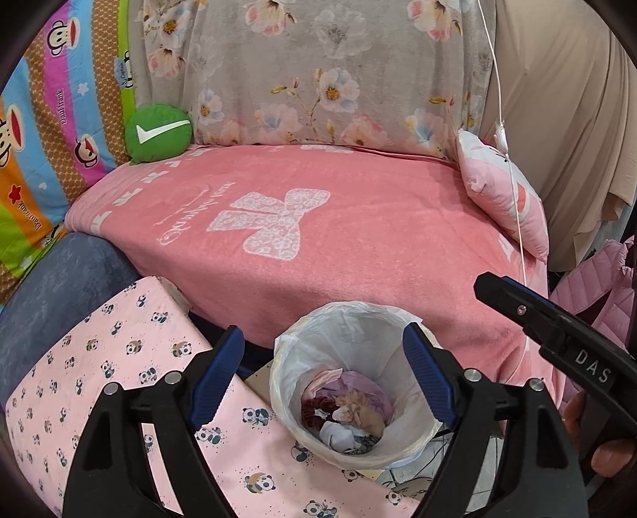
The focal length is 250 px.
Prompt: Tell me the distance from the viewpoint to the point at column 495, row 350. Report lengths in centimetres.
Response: About 34.5 centimetres.

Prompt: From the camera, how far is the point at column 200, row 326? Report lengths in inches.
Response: About 22.2 inches.

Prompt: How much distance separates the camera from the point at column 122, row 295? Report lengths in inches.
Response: About 14.7 inches.

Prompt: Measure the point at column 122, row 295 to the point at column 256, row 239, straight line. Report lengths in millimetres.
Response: About 318 millimetres.

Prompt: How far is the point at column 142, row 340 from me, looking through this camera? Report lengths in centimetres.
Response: About 31.1 centimetres.

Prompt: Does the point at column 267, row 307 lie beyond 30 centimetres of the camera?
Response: Yes.

